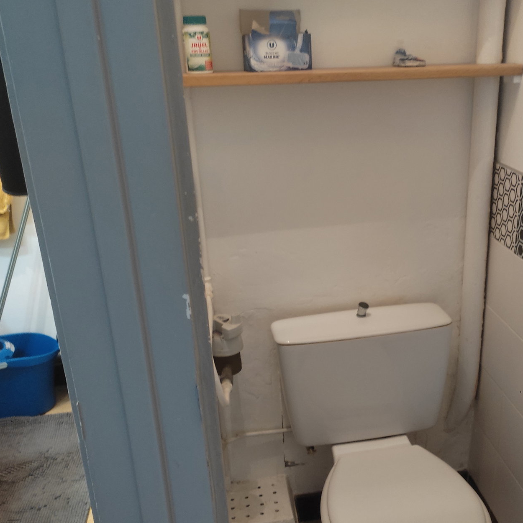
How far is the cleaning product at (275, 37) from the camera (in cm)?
151.3
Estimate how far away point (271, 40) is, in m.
1.485
